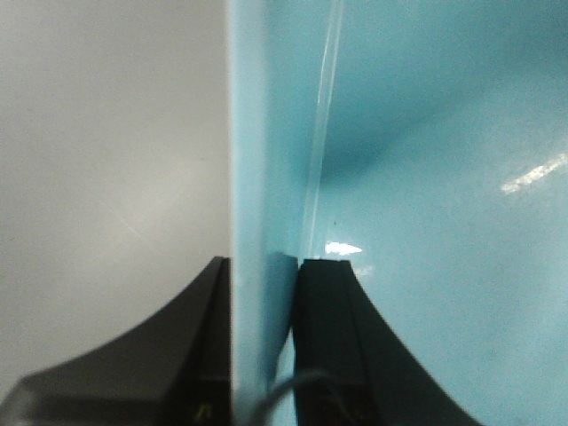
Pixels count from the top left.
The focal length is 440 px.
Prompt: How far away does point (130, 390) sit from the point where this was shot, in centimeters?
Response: Looks like 5.9 centimeters.

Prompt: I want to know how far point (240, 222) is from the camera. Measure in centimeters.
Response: Approximately 21.8 centimeters.

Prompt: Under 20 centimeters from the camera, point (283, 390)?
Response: Yes.

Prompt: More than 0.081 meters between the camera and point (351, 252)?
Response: Yes.

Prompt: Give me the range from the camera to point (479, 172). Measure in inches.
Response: I'd say 6.9 inches.

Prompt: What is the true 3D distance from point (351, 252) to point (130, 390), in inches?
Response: Just about 6.0 inches.

